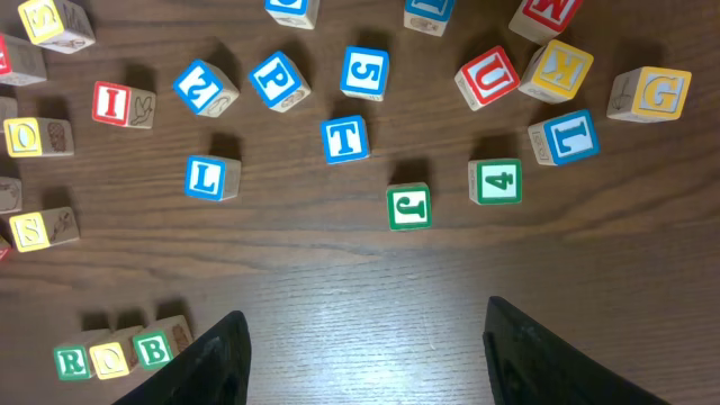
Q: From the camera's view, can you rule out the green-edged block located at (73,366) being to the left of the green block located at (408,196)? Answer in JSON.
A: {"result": "no"}
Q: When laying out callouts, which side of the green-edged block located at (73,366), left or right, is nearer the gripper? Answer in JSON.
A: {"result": "right"}
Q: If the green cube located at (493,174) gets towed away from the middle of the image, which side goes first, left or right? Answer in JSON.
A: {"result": "right"}
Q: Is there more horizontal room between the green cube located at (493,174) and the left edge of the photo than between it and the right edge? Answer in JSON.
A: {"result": "yes"}
